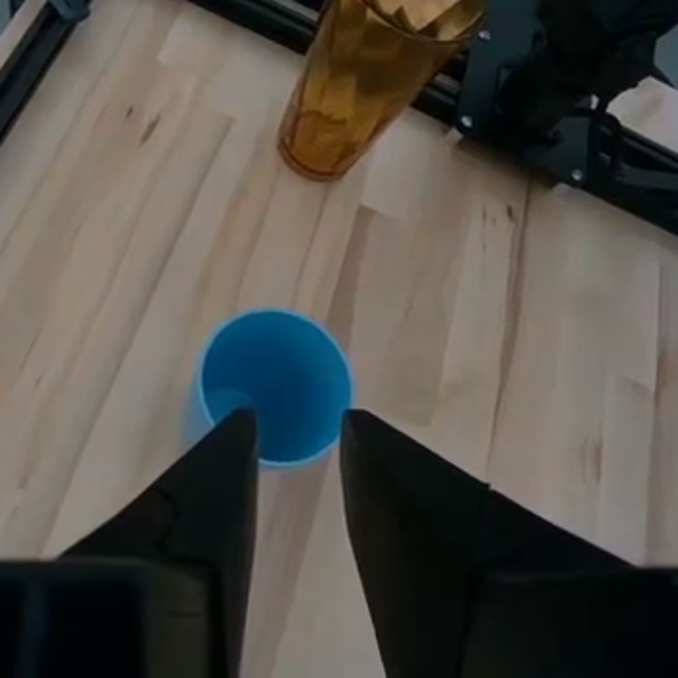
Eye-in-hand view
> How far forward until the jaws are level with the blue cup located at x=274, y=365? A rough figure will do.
approx. 23 cm
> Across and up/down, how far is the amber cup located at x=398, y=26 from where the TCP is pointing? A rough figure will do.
right 7 cm, up 10 cm
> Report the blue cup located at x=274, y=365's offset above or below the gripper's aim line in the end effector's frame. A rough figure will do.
down 8 cm
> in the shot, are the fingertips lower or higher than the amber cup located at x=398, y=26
lower
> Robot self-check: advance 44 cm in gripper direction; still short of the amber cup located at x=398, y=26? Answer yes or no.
no
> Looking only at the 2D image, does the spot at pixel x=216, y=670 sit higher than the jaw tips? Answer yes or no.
no
